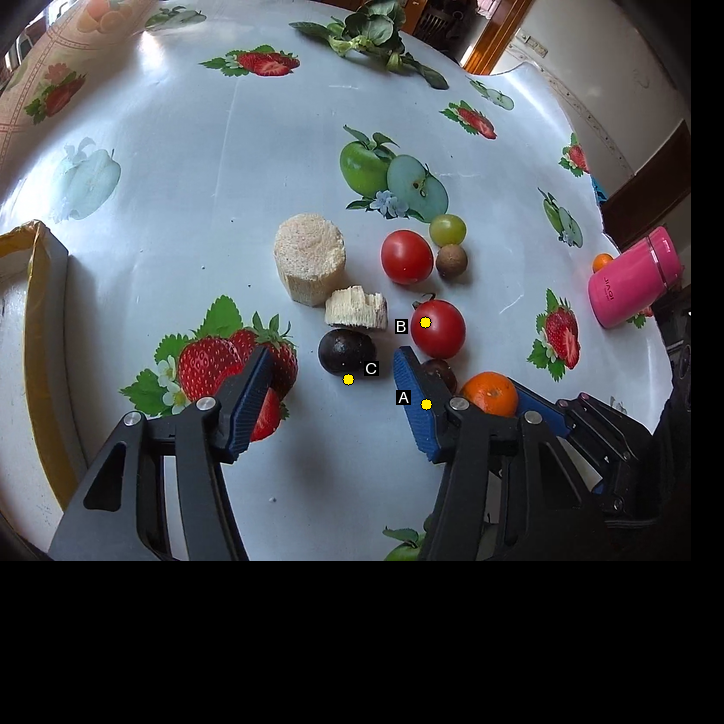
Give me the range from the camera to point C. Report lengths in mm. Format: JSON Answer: {"estimate_mm": 128}
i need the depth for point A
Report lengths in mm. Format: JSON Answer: {"estimate_mm": 77}
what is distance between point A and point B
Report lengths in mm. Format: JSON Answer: {"estimate_mm": 55}
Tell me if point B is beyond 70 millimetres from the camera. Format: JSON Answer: {"estimate": true}
